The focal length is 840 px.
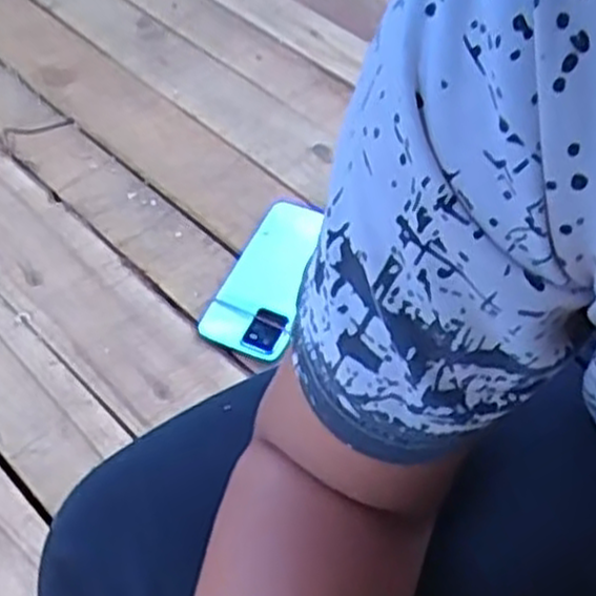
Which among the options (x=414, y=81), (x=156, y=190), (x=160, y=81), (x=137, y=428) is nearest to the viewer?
(x=414, y=81)

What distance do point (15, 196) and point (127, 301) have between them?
179mm

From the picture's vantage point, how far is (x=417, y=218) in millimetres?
264

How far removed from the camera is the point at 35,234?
0.772 metres

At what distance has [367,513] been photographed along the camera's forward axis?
0.374 metres

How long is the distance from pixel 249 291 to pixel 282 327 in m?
0.050

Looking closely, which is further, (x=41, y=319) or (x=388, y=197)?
(x=41, y=319)

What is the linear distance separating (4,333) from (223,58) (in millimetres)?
418

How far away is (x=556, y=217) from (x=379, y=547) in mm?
194

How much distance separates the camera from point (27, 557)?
58.2 centimetres

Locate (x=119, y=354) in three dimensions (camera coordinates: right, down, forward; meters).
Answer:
(-0.147, 0.047, 0.689)

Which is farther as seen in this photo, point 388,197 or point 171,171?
point 171,171

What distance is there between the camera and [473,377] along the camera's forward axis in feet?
1.024

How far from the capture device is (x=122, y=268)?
753mm

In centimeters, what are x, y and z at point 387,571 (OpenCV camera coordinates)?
(3.9, 12.1, 37.7)

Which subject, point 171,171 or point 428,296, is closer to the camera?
point 428,296

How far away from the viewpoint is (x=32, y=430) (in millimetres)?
644

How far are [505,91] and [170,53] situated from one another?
790mm

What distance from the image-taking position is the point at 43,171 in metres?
0.842

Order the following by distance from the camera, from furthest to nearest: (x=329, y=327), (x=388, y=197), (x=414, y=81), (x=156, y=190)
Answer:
1. (x=156, y=190)
2. (x=329, y=327)
3. (x=388, y=197)
4. (x=414, y=81)

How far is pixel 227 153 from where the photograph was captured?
0.847 m

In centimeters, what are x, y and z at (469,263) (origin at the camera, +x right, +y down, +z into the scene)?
(5.3, -1.1, 26.0)

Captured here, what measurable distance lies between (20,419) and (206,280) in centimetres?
19.7
